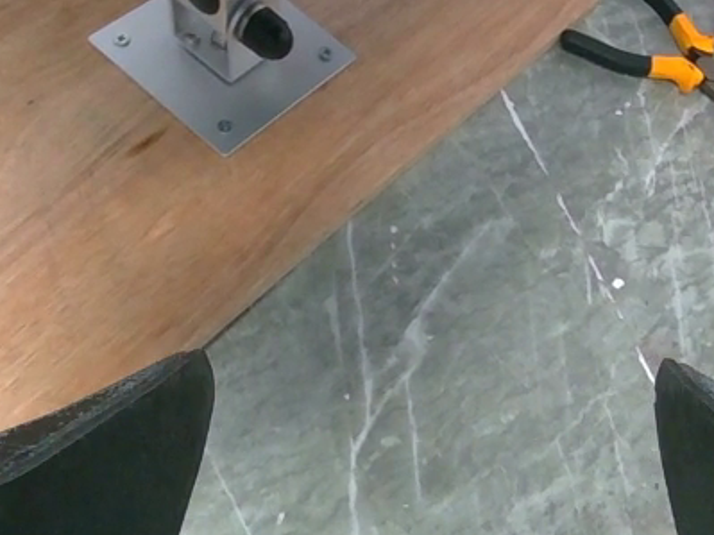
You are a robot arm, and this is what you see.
Point (138,287) and point (646,42) differ in depth, and the closer of them is point (138,287).
The camera sees point (324,138) at a depth of 420 millimeters.
From the viewpoint of this photo, point (353,528) is 344 millimeters away.
Measured from the camera, point (303,405) is 366 millimeters away.
Along the camera's viewing axis, point (33,228) is 377 millimeters out.
Relative to the camera, point (77,501) sits at a depth of 104 millimeters.
